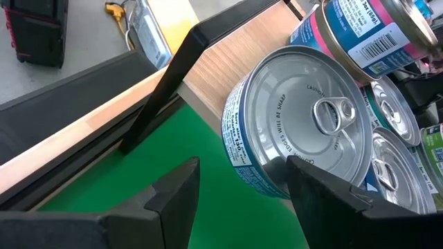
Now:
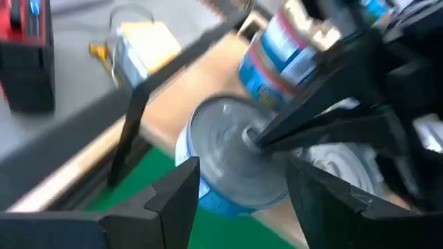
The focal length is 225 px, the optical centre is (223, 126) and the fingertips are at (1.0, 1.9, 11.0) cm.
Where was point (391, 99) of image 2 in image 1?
out of view
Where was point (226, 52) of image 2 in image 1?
[276, 21]
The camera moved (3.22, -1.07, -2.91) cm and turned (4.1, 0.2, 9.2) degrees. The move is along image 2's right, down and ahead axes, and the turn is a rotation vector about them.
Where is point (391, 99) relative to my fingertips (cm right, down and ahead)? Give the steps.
Match in image 1: out of view, so can't triangulate
Depth: about 12.8 cm
Right of the camera = (x - centre x) * depth / focal length = (391 - 223) * 12.8 / 225 = 9.6 cm
Down from the camera = (y - centre y) * depth / focal length = (99 - 126) * 12.8 / 225 = -1.5 cm
Offset = (right, down, depth) - fingertips = (9.6, -1.5, 12.8) - (1.0, 1.9, 11.0) = (8.6, -3.4, 1.8) cm
Between the fingers? no
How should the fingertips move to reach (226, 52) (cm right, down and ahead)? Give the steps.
Match in image 1: (276, 21)
Lens distortion: small
Corrected for the turn = (276, 21) rotated by (-4.1, -0.2, -9.2) degrees = (258, 33)
Shift in x = 258 - 226 = 32 px
Pixels from centre = 258 - 223 = 35 px
Depth = (focal length * move right - pixels from centre * move ahead) / shift = (225 * 3.22 - 35 * (-2.91)) / 32 = (724.5 - (-101.85)) / 32 = 826.35 / 32 = 25.8 cm
Right of the camera = (x - centre x) * depth / focal length = (226 - 223) * 25.8 / 225 = 0.3 cm
Down from the camera = (y - centre y) * depth / focal length = (52 - 126) * 25.8 / 225 = -8.5 cm
Offset = (right, down, depth) - fingertips = (0.3, -8.5, 25.8) - (1.0, 1.9, 11.0) = (-0.7, -10.4, 14.8) cm
Between the fingers? no
